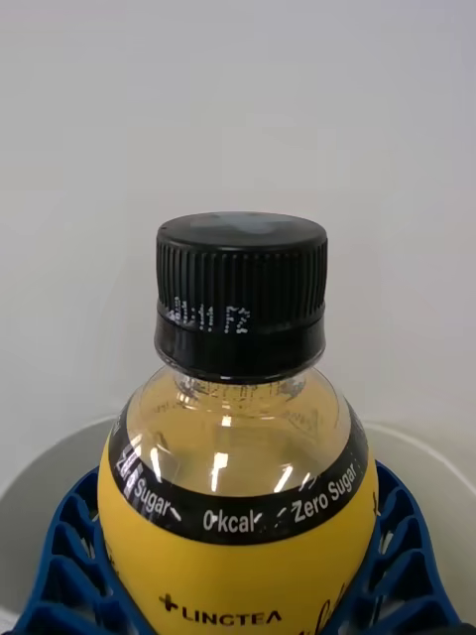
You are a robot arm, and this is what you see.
At what distance from the camera does pixel column 80, row 429 appear? Approximately 41.7 centimeters.
Who's closer to the camera, pixel column 404, row 220 or pixel column 135, row 350? Pixel column 404, row 220 is in front.
Estimate how far from the lens pixel column 330, row 133 is. Approximately 30.1 centimeters.
Pixel column 48, row 499 vs pixel column 264, row 175: is the first one farther from the camera? Return a boolean. true
